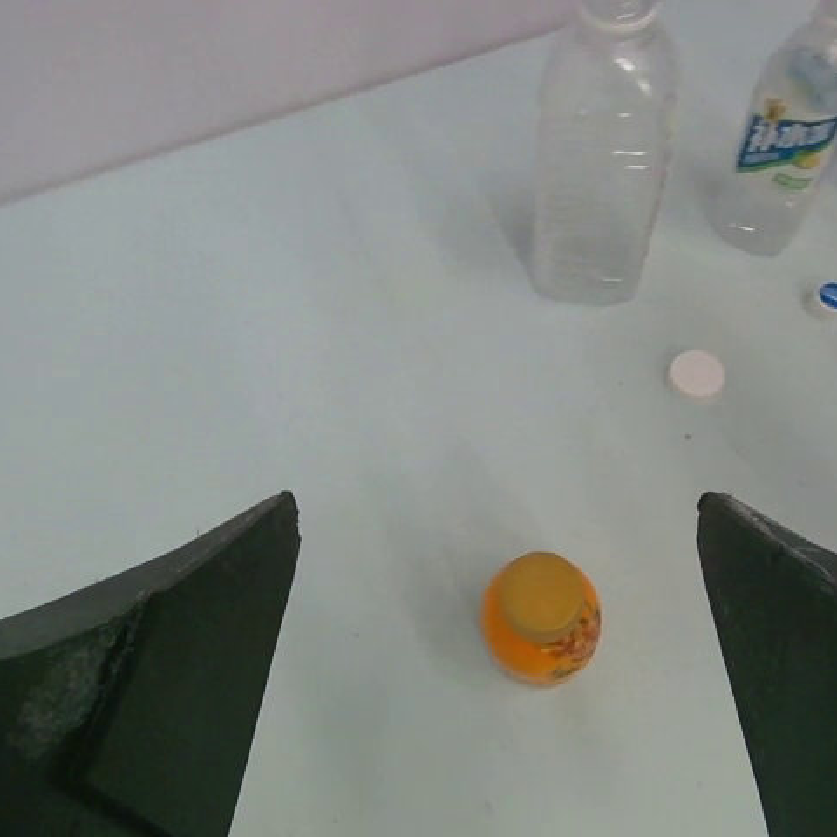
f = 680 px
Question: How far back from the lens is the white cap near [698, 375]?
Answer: approx. 492mm

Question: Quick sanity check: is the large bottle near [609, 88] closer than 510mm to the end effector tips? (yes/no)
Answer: yes

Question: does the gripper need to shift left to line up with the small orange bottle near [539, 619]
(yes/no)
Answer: no

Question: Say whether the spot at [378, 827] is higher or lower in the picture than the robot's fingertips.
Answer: lower

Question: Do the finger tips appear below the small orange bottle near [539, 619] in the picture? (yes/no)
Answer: no

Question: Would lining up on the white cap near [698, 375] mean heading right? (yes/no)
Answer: yes

